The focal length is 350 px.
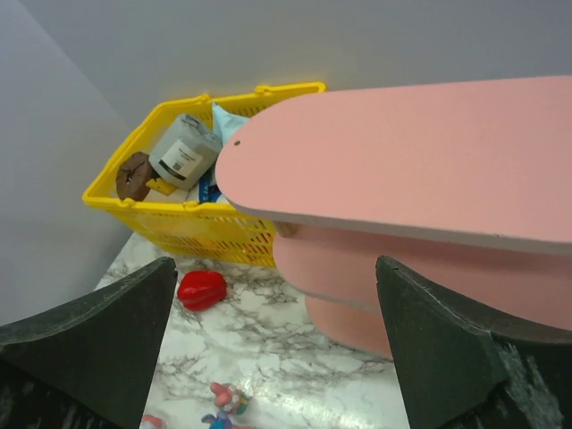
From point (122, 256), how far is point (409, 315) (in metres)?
0.95

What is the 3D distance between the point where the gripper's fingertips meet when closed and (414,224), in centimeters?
14.9

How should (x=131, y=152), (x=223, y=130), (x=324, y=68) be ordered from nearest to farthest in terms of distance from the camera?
(x=324, y=68), (x=223, y=130), (x=131, y=152)

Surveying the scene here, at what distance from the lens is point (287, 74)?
68.1 centimetres

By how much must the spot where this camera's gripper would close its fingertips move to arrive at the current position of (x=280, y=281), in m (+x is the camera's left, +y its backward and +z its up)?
(0.011, -0.557, -0.112)

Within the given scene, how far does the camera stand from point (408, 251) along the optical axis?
0.43 meters

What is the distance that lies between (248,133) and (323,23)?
0.978 ft

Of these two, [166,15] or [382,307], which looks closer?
[382,307]

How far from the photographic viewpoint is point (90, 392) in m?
0.09

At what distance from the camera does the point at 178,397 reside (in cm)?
62.4

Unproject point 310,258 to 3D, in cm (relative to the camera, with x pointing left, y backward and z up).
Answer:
(-3.0, -47.5, -5.7)

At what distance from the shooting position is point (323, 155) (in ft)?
1.11

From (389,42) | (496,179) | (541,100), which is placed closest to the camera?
(496,179)

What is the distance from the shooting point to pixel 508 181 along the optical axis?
0.25m

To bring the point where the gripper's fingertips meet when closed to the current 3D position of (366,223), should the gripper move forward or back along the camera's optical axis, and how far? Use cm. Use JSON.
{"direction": "forward", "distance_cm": 12.9}

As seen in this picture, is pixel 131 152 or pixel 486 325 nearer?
pixel 486 325

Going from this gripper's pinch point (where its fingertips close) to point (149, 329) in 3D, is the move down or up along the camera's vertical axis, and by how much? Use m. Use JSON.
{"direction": "down", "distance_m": 0.020}

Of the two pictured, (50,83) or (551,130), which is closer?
(551,130)

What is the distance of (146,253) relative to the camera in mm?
902

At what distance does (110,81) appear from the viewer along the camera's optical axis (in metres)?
0.87

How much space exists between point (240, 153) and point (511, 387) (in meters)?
0.36

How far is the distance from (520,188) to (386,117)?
5.47 inches

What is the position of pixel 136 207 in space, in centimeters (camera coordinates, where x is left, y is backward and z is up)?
(27.1, -62.4, 1.5)

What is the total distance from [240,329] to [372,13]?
587 mm

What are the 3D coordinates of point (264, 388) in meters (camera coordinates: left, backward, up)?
(0.041, -0.584, -0.288)

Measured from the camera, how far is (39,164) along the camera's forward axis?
79.0 centimetres

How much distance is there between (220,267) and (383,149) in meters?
0.55
